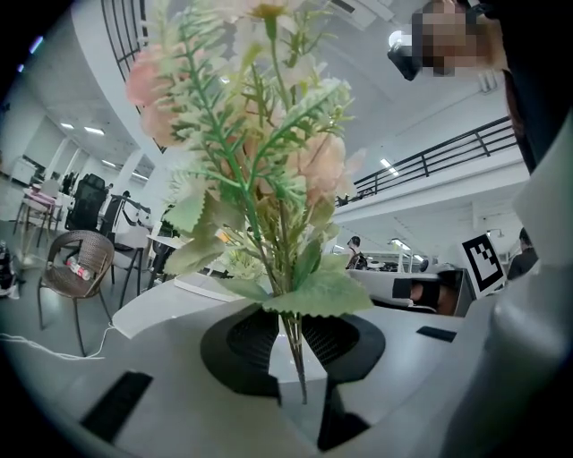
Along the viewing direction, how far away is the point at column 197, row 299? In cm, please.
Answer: 42.4
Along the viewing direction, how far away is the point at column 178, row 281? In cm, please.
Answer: 44.2
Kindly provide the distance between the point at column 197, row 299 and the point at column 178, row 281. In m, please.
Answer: 0.115
